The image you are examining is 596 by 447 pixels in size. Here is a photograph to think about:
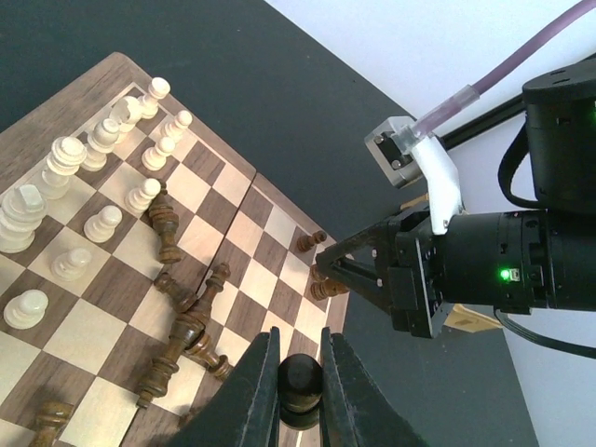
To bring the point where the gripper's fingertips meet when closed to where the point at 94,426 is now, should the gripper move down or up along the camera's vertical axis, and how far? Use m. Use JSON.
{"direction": "down", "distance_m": 0.068}

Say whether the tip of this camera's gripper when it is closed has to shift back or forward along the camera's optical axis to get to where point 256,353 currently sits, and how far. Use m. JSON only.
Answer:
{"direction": "back", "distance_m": 0.019}

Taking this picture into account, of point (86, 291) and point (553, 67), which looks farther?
point (553, 67)

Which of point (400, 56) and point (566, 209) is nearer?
point (566, 209)

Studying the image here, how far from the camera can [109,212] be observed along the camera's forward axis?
0.20 m

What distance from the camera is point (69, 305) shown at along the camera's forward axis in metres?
0.19

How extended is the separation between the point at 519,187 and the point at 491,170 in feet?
0.25

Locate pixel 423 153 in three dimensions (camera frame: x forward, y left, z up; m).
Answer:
(0.214, -0.073, 0.043)

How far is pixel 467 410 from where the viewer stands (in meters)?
0.49

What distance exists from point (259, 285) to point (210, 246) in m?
0.05

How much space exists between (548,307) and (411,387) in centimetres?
26.9

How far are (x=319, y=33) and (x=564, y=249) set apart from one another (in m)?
0.57

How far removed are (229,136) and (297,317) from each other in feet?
0.61

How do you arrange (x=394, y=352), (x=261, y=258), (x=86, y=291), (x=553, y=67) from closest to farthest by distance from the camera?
(x=86, y=291), (x=261, y=258), (x=394, y=352), (x=553, y=67)

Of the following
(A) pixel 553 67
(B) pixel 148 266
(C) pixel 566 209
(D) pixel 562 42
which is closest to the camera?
(C) pixel 566 209

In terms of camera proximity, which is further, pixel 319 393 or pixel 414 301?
pixel 414 301

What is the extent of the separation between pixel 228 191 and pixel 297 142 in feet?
0.54

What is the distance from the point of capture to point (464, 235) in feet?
0.70

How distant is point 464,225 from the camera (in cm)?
21.7

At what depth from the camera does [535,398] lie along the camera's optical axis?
666 mm

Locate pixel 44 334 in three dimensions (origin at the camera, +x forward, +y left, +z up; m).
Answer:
(0.182, 0.128, -0.055)

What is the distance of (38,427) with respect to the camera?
16.0 cm

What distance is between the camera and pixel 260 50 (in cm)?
46.0

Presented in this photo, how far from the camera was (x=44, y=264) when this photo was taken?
19.3 centimetres

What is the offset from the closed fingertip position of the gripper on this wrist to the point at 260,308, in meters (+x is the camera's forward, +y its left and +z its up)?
(0.185, 0.031, -0.030)

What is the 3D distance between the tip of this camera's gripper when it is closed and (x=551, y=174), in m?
0.15

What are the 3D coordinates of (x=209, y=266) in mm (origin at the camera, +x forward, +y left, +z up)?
(263, 65, -29)
